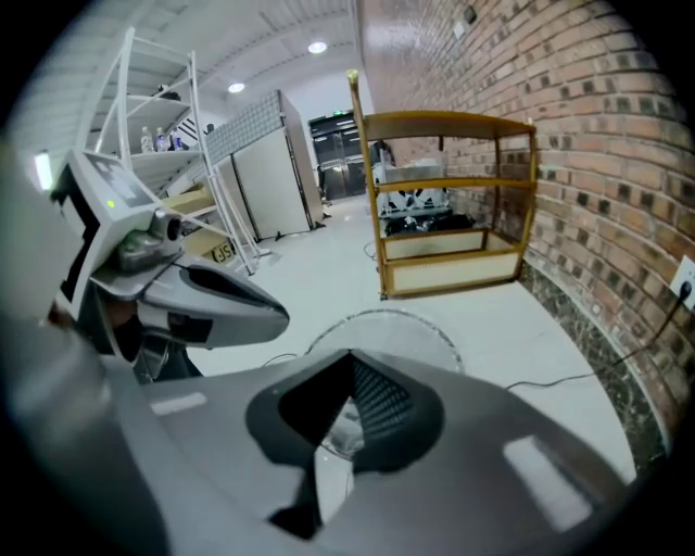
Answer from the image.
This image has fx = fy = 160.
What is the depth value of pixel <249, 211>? 199.9 centimetres
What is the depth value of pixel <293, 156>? 158.6 centimetres
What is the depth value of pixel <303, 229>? 204.4 centimetres
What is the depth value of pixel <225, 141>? 146.4 centimetres
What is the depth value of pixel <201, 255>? 82.5 centimetres
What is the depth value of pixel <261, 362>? 52.0 centimetres
